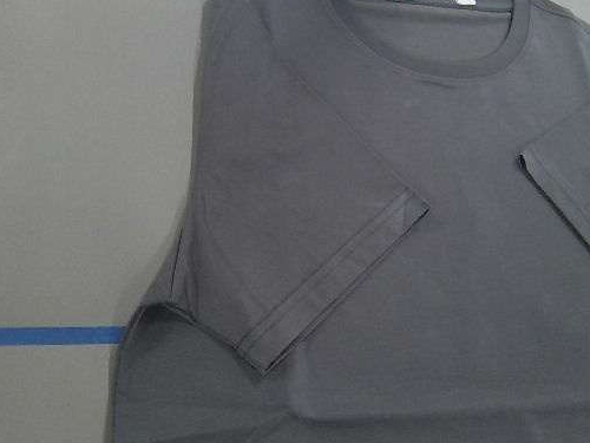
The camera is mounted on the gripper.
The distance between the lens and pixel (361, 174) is 40.1 cm.
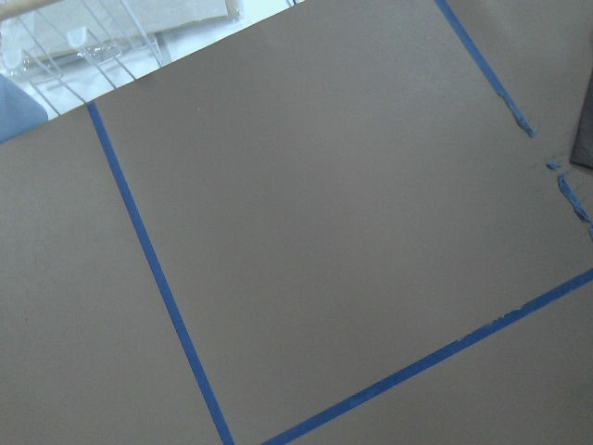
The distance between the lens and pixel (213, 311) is 42.7 cm.
